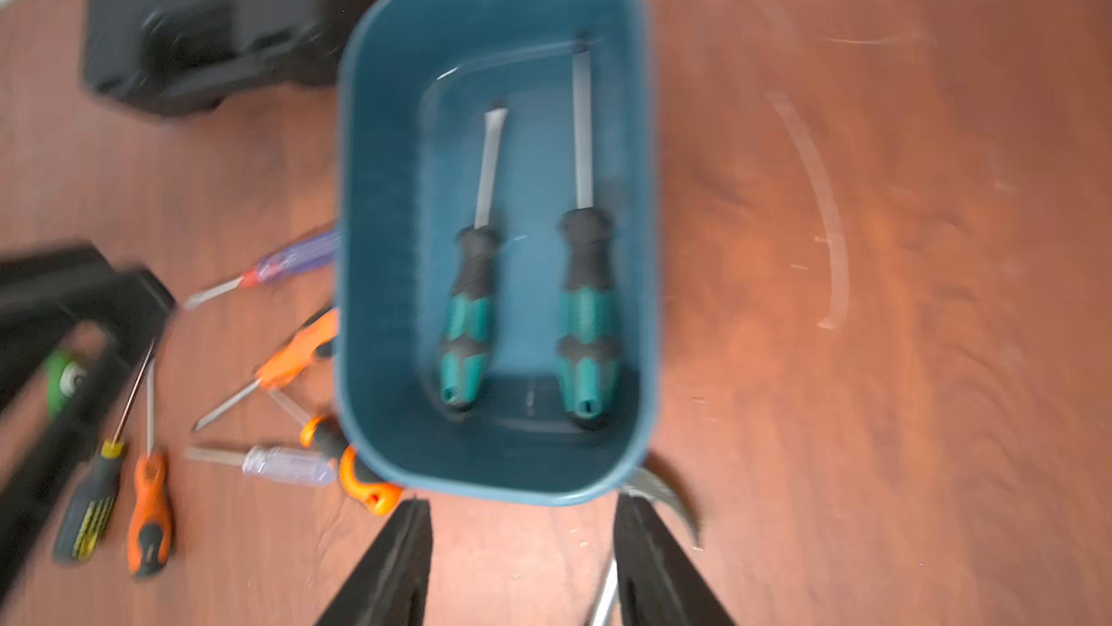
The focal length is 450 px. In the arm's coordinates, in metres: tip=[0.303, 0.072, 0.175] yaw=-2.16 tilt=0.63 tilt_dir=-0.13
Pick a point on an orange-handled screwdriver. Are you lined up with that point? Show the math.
Orange-handled screwdriver: at (151, 521)
Where the gripper would land if it went straight down: (621, 405)
Gap right in the picture ≈ -0.359 m
Gap up in the picture ≈ -0.105 m
Picture right, in the arm's axes = (cos(yaw), sin(yaw)) = (cos(-2.16), sin(-2.16)) = (-0.556, -0.831)
Picture up, in the arm's axes = (-sin(yaw), cos(yaw)) = (0.831, -0.556)
Move = gap right * picture right + gap up * picture up = -0.359 * (-0.556, -0.831) + (-0.105) * (0.831, -0.556) = (0.112, 0.357) m
Target = tip + move = (0.303, 0.072) + (0.112, 0.357) = (0.415, 0.429) m
Distance to move = sqrt(0.112^2 + 0.357^2) = 0.374 m
Lined up (within 0.02 m)? 0.374 >= 0.02, so no
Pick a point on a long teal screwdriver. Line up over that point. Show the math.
Long teal screwdriver: at (469, 325)
Where the gripper would land if it went straight down: (621, 405)
Gap right in the picture ≈ -0.083 m
Gap up in the picture ≈ 0.038 m
Picture right, in the arm's axes = (cos(yaw), sin(yaw)) = (cos(-2.16), sin(-2.16)) = (-0.556, -0.831)
Picture up, in the arm's axes = (-sin(yaw), cos(yaw)) = (0.831, -0.556)
Move = gap right * picture right + gap up * picture up = -0.083 * (-0.556, -0.831) + 0.038 * (0.831, -0.556) = (0.078, 0.048) m
Target = tip + move = (0.303, 0.072) + (0.078, 0.048) = (0.381, 0.120) m
Distance to move = sqrt(0.078^2 + 0.048^2) = 0.092 m
Lined up before moving (within 0.02 m)? 0.092 >= 0.02, so no
